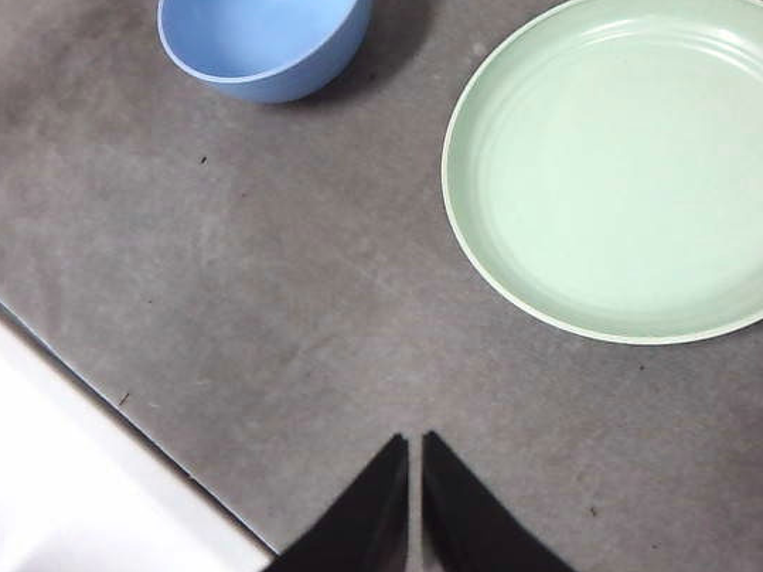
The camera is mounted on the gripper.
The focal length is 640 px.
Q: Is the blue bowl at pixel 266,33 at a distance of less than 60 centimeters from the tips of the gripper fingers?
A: yes
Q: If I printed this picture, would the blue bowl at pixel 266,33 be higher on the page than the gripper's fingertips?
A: Yes.
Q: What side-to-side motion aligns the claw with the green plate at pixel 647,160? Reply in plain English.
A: 12.4 centimeters right to line up with the green plate at pixel 647,160.
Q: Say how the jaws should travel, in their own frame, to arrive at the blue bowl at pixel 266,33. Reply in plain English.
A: In gripper coordinates, the offset from the fingertips to the blue bowl at pixel 266,33 is 9.7 centimeters left, 8.4 centimeters up and 36.0 centimeters forward.
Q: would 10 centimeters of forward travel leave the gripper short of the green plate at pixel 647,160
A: yes
